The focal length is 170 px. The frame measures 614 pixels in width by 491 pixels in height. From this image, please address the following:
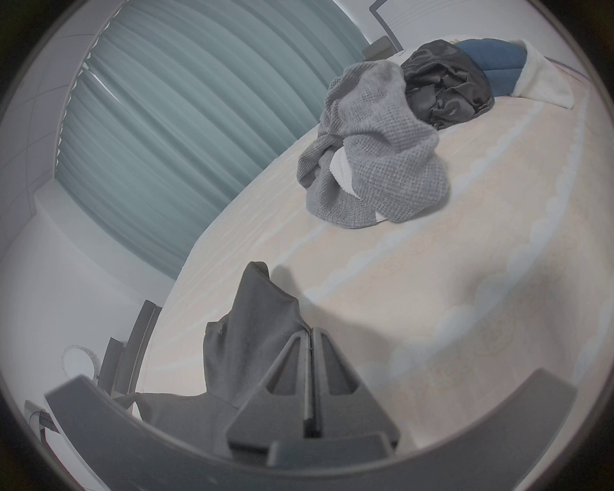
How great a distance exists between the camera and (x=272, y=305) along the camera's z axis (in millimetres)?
133

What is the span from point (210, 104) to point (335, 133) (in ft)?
4.60

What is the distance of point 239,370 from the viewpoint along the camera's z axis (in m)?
0.12

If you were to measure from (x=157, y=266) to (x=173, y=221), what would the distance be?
91.7 centimetres

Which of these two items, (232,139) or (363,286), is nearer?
(363,286)

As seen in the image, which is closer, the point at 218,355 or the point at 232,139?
the point at 218,355

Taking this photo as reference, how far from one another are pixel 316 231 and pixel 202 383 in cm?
26.9

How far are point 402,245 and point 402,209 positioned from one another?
2.8cm

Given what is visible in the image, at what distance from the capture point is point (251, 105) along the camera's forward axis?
95.6 centimetres

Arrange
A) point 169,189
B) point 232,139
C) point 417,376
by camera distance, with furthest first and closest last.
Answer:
point 169,189 > point 232,139 > point 417,376

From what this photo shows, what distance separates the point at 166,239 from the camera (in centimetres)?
160.8

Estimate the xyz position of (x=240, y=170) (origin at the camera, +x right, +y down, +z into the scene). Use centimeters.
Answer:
(-55.1, -62.7, 125.3)

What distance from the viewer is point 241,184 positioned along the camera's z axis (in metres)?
1.32

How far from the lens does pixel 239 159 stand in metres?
1.20

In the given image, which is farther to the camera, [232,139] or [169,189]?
[169,189]

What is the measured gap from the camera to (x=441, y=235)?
0.323ft

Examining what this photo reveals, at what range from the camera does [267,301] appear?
0.14 metres

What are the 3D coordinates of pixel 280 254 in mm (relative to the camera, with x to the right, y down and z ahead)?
(-35, 11, 221)

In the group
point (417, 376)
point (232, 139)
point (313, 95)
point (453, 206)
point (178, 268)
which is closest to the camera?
point (417, 376)

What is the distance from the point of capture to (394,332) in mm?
86

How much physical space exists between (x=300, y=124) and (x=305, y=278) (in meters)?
1.32

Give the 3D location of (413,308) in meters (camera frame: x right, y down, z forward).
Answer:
(0.065, 0.038, 0.087)

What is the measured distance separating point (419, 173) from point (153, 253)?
2.61 meters
